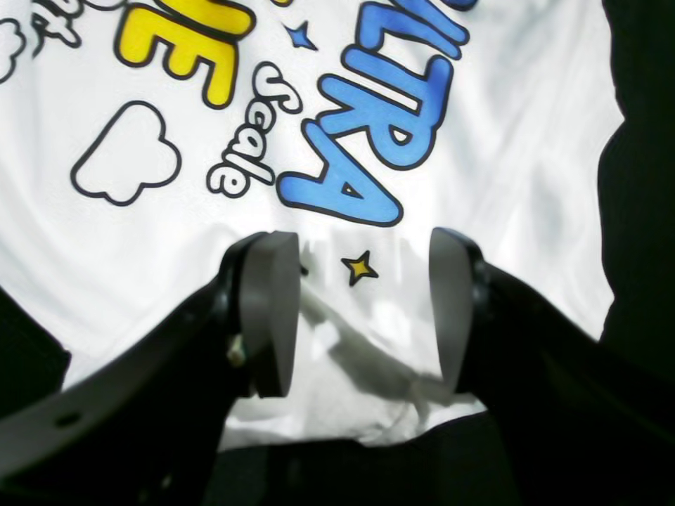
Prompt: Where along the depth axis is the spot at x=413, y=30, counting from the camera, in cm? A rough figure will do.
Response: About 26 cm.

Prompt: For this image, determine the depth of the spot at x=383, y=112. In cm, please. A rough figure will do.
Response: Its depth is about 24 cm.

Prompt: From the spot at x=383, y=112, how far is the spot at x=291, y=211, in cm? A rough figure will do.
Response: My estimate is 9 cm.

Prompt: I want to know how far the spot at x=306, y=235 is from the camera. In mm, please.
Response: About 225 mm from the camera.

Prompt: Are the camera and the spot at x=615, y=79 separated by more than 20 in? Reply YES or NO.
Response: NO

